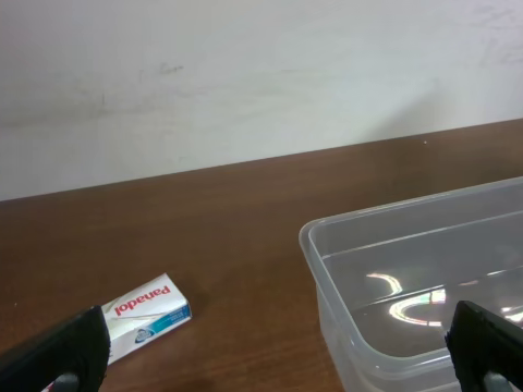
Distance of the container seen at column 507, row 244 from the gripper fingertips? Measure in cm. Answer in JSON.
Answer: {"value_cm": 30.8}
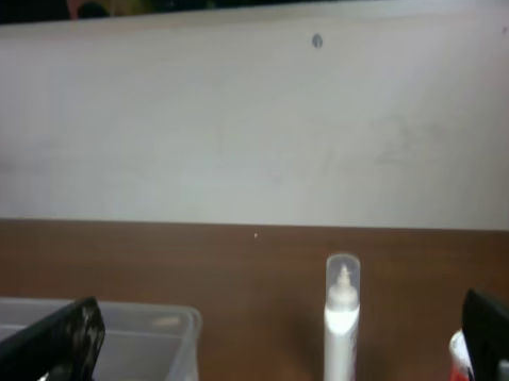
Distance of the container seen at column 151, row 331 from the gripper fingertips? Measure in cm. Answer in JSON.
Answer: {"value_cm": 28.9}
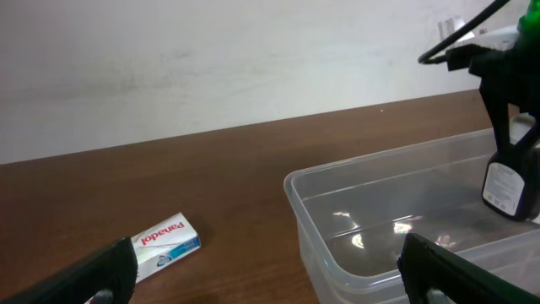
Distance of the container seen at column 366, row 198 from the gripper fingertips? Measure in cm. Answer in JSON.
Answer: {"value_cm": 23.0}
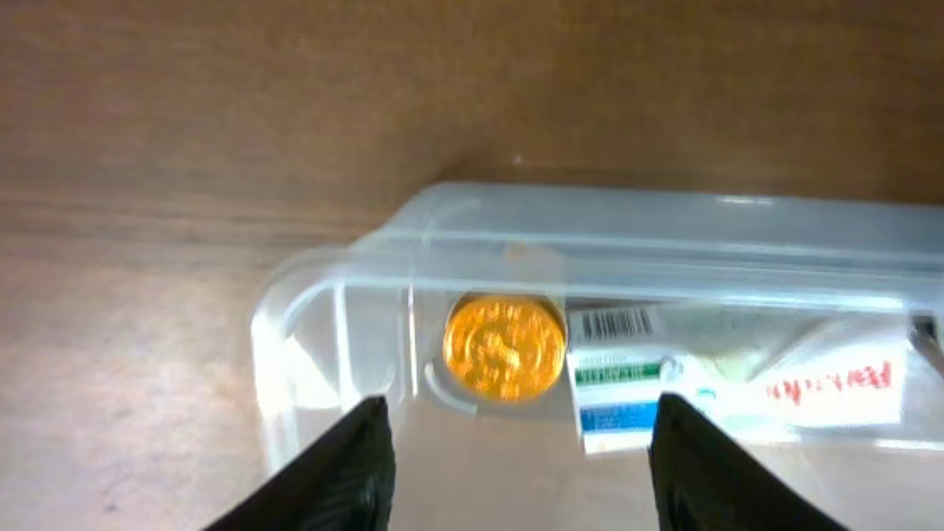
Distance of the container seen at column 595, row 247 from the gripper fingertips? Measure in cm. Answer in JSON.
Answer: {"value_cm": 12.9}
